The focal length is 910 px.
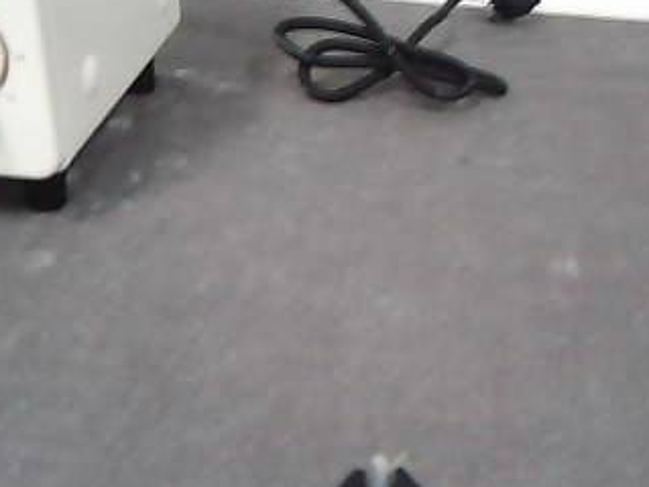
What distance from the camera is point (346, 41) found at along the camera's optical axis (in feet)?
1.86

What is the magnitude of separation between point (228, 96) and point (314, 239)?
168mm

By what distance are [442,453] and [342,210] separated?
0.550ft

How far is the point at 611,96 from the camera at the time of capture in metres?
0.59

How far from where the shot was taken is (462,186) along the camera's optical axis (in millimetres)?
469

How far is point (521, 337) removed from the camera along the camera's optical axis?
1.173 ft

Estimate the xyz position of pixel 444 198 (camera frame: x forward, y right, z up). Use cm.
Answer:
(45.7, 6.0, 2.2)

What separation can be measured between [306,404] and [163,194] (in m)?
0.16

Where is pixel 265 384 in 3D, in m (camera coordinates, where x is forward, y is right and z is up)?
(0.327, -0.021, -0.050)

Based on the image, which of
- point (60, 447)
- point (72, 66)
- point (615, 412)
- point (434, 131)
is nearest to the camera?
point (60, 447)

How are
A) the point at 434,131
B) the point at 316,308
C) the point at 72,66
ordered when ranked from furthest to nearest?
the point at 434,131 > the point at 72,66 > the point at 316,308

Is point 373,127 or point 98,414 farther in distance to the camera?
point 373,127

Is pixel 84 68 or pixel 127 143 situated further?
pixel 127 143

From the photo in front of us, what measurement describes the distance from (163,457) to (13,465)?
1.77 inches

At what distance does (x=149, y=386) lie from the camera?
0.32 m

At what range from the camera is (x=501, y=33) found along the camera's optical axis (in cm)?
68.3

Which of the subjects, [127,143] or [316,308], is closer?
[316,308]

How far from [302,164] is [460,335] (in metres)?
0.16

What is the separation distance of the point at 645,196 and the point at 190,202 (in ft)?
0.76

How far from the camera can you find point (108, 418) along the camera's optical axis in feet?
1.01

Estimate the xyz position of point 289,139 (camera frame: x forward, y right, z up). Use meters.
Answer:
(0.506, -0.019, 0.056)

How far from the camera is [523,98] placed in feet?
1.90

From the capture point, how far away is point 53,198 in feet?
1.37
